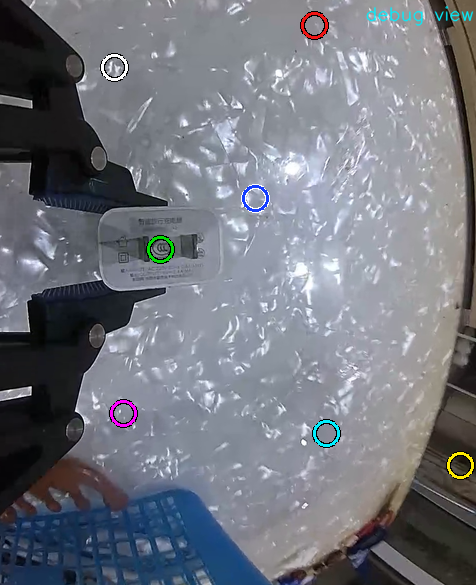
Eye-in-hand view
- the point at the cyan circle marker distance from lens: 0.230 meters.
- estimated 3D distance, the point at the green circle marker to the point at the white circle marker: 0.095 meters.
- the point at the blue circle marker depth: 0.152 meters.
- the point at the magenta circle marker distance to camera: 0.151 meters.
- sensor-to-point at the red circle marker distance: 0.138 meters.
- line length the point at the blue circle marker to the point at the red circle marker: 0.126 meters.
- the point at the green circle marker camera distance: 0.088 meters.
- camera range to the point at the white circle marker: 0.105 meters.
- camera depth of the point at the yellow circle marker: 1.231 meters.
